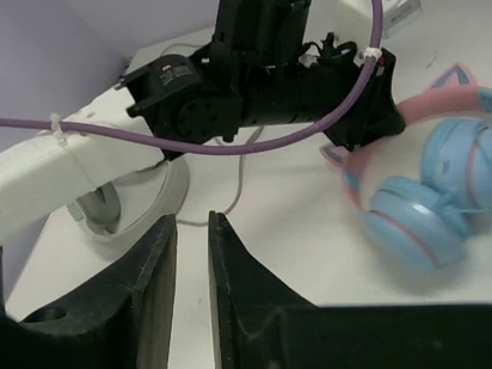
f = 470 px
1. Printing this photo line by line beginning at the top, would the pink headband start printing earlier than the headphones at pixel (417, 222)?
yes
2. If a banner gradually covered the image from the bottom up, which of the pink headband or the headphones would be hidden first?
the headphones
